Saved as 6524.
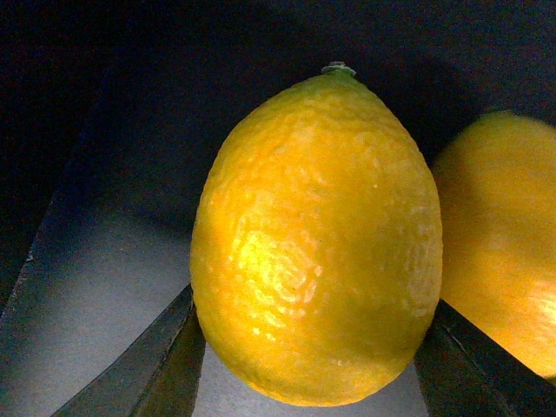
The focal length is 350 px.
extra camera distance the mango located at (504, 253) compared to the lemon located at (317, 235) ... 1.0 in
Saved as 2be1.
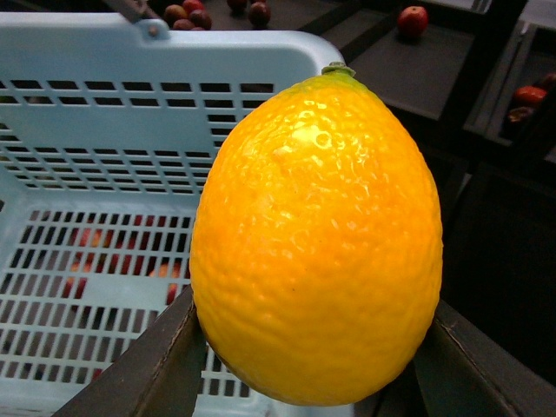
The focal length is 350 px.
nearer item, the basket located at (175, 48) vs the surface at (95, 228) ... the basket located at (175, 48)
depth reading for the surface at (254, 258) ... 2.6 in
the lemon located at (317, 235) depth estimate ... 2.5 in
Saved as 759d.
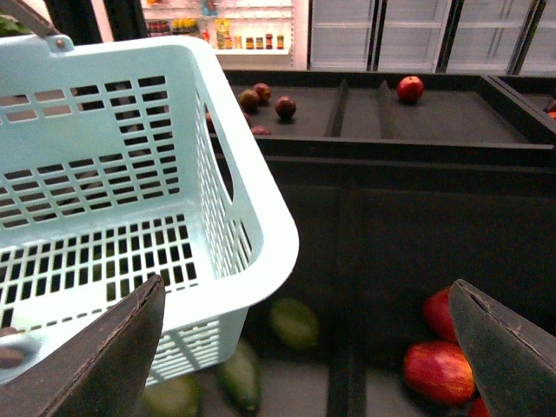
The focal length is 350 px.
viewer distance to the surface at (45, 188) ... 14.1 in
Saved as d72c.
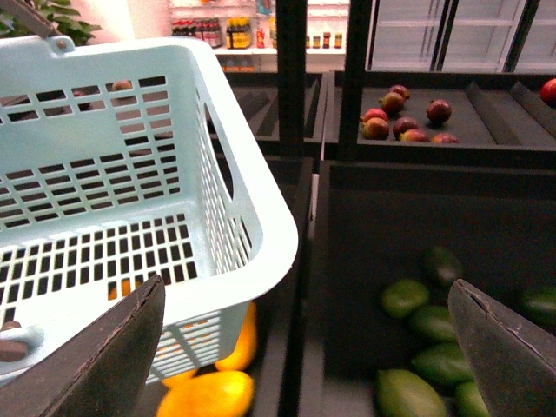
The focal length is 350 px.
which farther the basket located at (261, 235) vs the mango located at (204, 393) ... the mango
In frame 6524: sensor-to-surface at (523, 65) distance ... 6.1 in
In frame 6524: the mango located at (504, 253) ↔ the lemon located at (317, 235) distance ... 2.3 in
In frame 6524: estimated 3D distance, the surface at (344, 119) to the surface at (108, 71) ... 3.9 in
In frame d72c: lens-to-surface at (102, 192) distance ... 15.7 in
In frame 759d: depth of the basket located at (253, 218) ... 7.6 in
